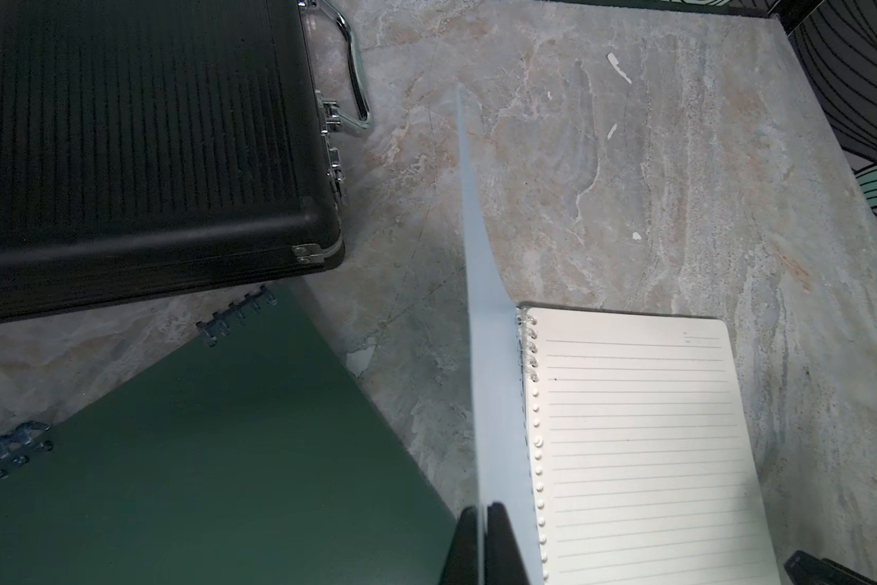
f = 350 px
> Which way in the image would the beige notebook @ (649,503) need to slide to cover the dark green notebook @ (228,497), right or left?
Left
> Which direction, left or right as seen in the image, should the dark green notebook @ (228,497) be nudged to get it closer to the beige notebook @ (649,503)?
Right
